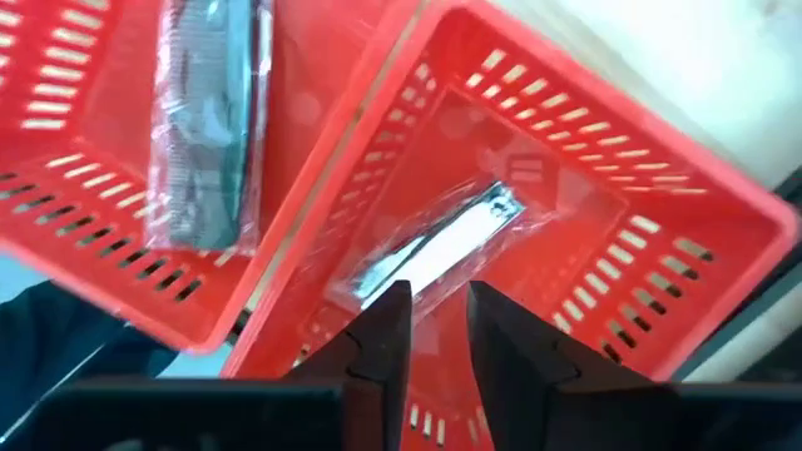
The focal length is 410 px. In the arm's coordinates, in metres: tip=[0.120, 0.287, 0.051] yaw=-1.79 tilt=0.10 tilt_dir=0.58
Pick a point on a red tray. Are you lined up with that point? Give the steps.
Red tray: at (652, 251)
Going straight down, the gripper lands at: (438, 232)
Error right in the image ~ 0.077 m
Error up in the image ~ 0.000 m
Image right, in the arm's axes = (cos(yaw), sin(yaw)) = (cos(-1.79), sin(-1.79)) = (-0.217, -0.976)
Image up, in the arm's axes = (-sin(yaw), cos(yaw)) = (0.976, -0.217)
Move = error right * image right + error up * image up = 0.077 * (-0.217, -0.976) + 0.000 * (0.976, -0.217) = (-0.017, -0.075) m
Goal = tip + move = (0.120, 0.287) + (-0.017, -0.075) = (0.103, 0.212) m
Length of the move = sqrt((-0.017)**2 + (-0.075)**2) = 0.077 m
Lined up (within 0.02 m)? 0.077 >= 0.02, so no
